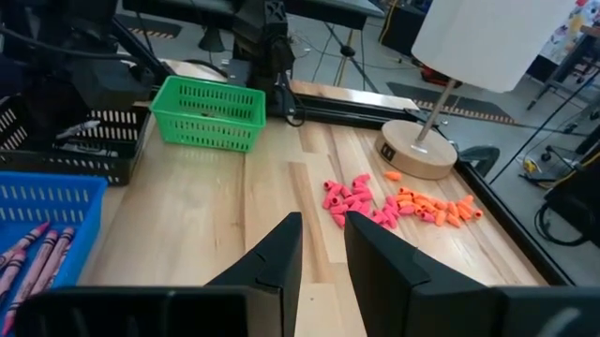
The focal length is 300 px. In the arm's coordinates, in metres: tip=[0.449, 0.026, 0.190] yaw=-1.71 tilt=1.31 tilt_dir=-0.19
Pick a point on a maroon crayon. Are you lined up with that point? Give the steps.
Maroon crayon: pixel (15, 265)
Going straight down, the gripper lands: below the image
Gap right in the image ~ -0.214 m
Gap up in the image ~ 0.079 m
Image right, in the arm's axes = (cos(yaw), sin(yaw)) = (cos(-1.71), sin(-1.71)) = (-0.139, -0.990)
Image up, in the arm's axes = (-sin(yaw), cos(yaw)) = (0.990, -0.139)
Move = gap right * image right + gap up * image up = -0.214 * (-0.139, -0.990) + 0.079 * (0.990, -0.139) = (0.108, 0.201) m
Goal = tip + move = (0.449, 0.026) + (0.108, 0.201) = (0.557, 0.227) m
Distance to move = sqrt(0.108**2 + 0.201**2) = 0.228 m
Lined up (within 0.02 m)? 0.228 >= 0.02, so no
